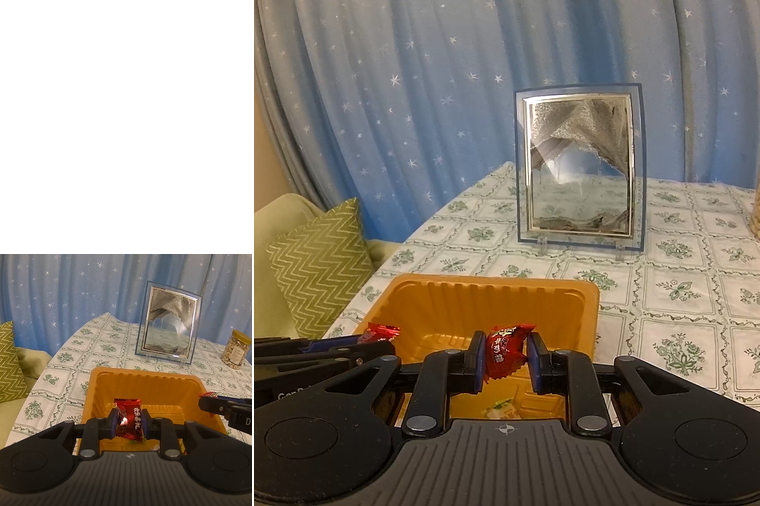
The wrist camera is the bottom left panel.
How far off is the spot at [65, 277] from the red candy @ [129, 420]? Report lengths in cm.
72cm.
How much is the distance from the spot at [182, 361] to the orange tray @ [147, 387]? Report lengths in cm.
20cm.
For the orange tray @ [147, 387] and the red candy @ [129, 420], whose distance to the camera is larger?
The orange tray.
